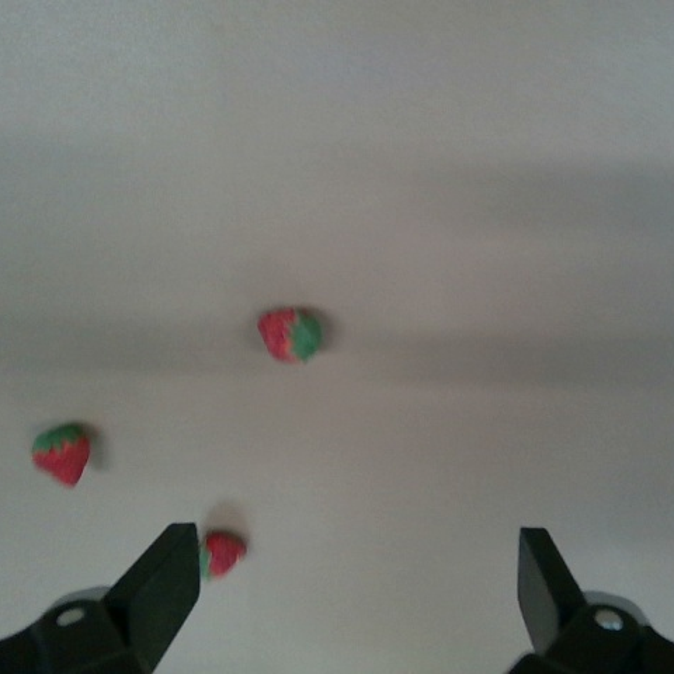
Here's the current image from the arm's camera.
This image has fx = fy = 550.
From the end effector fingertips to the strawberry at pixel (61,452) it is 10.5in.
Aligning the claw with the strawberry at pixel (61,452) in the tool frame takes 7.9in left and 1.2in down.
